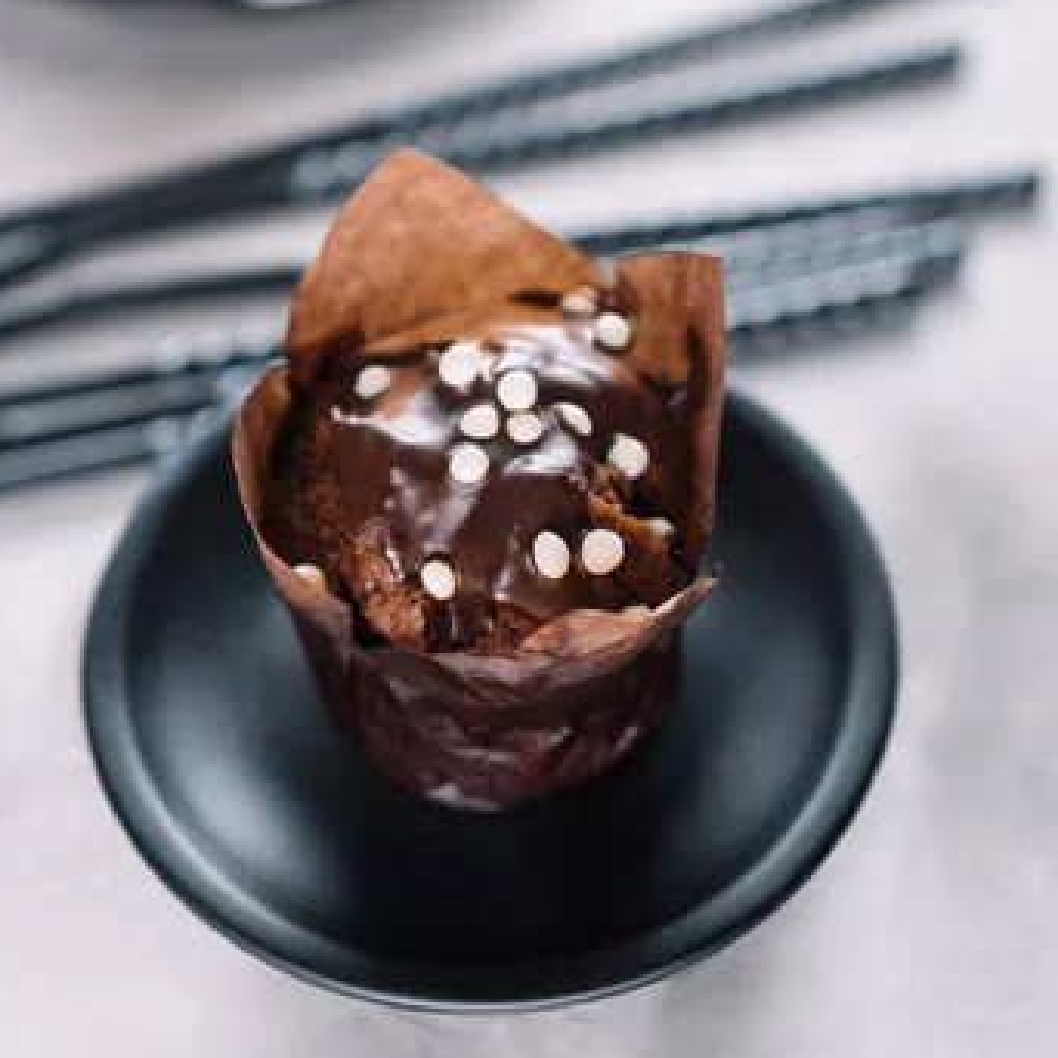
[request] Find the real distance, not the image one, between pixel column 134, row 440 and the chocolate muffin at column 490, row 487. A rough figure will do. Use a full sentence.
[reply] The distance of pixel column 134, row 440 from the chocolate muffin at column 490, row 487 is about 0.12 m.
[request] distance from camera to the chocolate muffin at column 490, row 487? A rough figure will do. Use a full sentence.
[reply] The chocolate muffin at column 490, row 487 lies at roughly 0.51 m from the camera.
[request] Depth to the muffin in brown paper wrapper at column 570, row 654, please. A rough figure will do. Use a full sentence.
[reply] The muffin in brown paper wrapper at column 570, row 654 appears at a camera distance of 0.48 m.
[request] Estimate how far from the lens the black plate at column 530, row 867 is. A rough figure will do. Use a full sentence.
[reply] The range from the camera to the black plate at column 530, row 867 is 0.51 m.
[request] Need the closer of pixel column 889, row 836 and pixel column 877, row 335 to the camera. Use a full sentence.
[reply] Looking at pixel column 889, row 836 and pixel column 877, row 335, the camera sits closer to pixel column 889, row 836.
